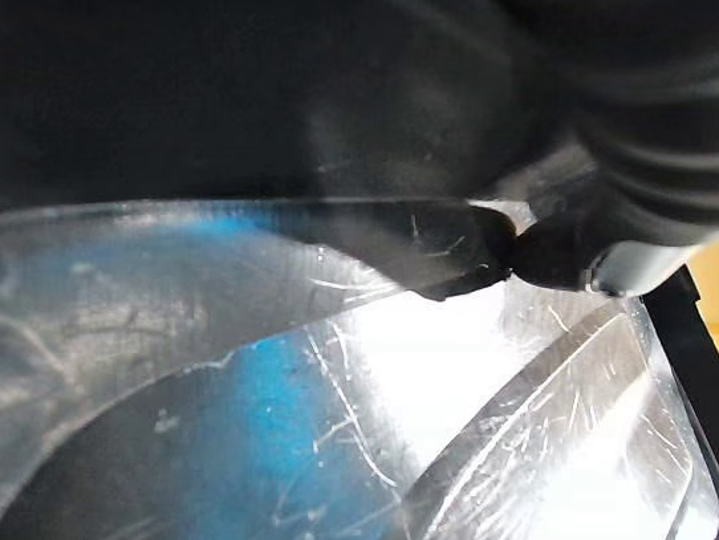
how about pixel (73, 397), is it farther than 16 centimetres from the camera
No
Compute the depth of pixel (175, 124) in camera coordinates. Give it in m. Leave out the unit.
0.061
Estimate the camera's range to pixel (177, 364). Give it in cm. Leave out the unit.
7.3
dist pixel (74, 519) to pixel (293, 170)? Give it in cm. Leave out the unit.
6.8
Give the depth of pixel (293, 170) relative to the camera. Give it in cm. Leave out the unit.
7.9
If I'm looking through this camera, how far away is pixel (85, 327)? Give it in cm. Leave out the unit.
6.8
